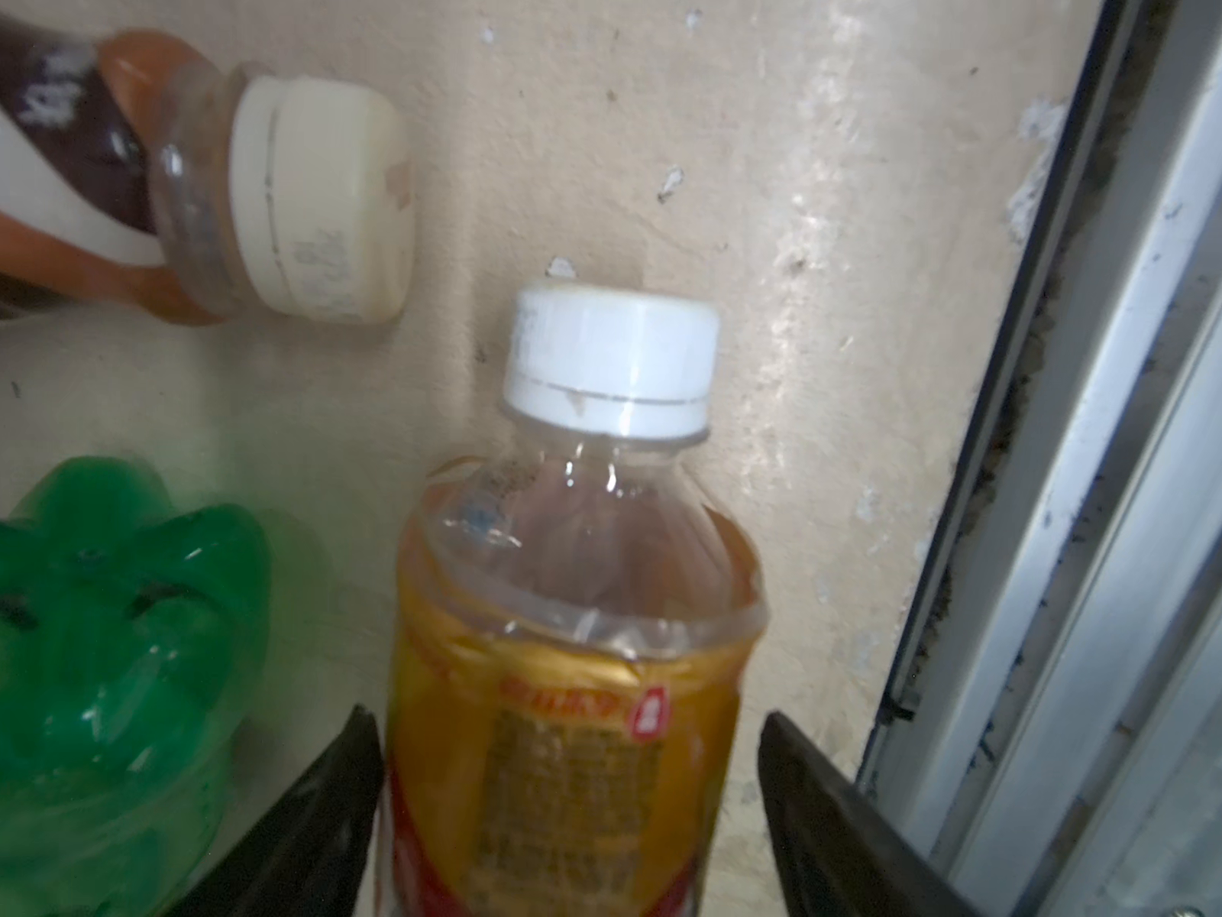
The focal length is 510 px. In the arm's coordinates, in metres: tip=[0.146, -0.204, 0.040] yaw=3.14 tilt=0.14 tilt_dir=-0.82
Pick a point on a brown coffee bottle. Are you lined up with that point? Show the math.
Brown coffee bottle: pixel (22, 199)
Spot straight below the gripper: (577, 618)
Gap right in the picture ≈ -0.063 m
Gap up in the picture ≈ 0.085 m
Picture right, in the arm's axes = (cos(yaw), sin(yaw)) = (cos(3.14), sin(3.14)) = (-1.000, 0.002)
Picture up, in the arm's axes = (-sin(yaw), cos(yaw)) = (-0.002, -1.000)
Move = gap right × picture right + gap up × picture up = -0.063 × (-1.000, 0.002) + 0.085 × (-0.002, -1.000) = (0.063, -0.085) m
Target = tip + move = (0.146, -0.204) + (0.063, -0.085) = (0.209, -0.289) m
Distance to move = √(0.063² + (-0.085)²) = 0.106 m
Lined up (within 0.02 m)? 0.106 ≥ 0.02, so no
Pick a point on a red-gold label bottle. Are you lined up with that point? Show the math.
Red-gold label bottle: pixel (578, 793)
Spot straight below the gripper: (577, 618)
Gap right in the picture ≈ 0.005 m
Gap up in the picture ≈ 0.020 m, after correcting for the viewing angle (in raw pixels, the point is below the landing spot)
Picture right, in the arm's axes = (cos(yaw), sin(yaw)) = (cos(3.14), sin(3.14)) = (-1.000, 0.002)
Picture up, in the arm's axes = (-sin(yaw), cos(yaw)) = (-0.002, -1.000)
Move = gap right × picture right + gap up × picture up = 0.005 × (-1.000, 0.002) + 0.020 × (-0.002, -1.000) = (-0.005, -0.020) m
Target = tip + move = (0.146, -0.204) + (-0.005, -0.020) = (0.141, -0.224) m
Distance to move = √((-0.005)² + (-0.020)²) = 0.021 m
Lined up (within 0.02 m)? 0.021 ≥ 0.02, so no
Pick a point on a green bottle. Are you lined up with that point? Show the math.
Green bottle: pixel (45, 675)
Spot straight below the gripper: (577, 618)
Gap right in the picture ≈ -0.073 m
Gap up in the picture ≈ 0.026 m, after correcting for the viewing angle (in raw pixels, the point is below the landing spot)
Picture right, in the arm's axes = (cos(yaw), sin(yaw)) = (cos(3.14), sin(3.14)) = (-1.000, 0.002)
Picture up, in the arm's axes = (-sin(yaw), cos(yaw)) = (-0.002, -1.000)
Move = gap right × picture right + gap up × picture up = -0.073 × (-1.000, 0.002) + 0.026 × (-0.002, -1.000) = (0.073, -0.026) m
Target = tip + move = (0.146, -0.204) + (0.073, -0.026) = (0.219, -0.230) m
Distance to move = √(0.073² + (-0.026)²) = 0.077 m
Lined up (within 0.02 m)? 0.077 ≥ 0.02, so no
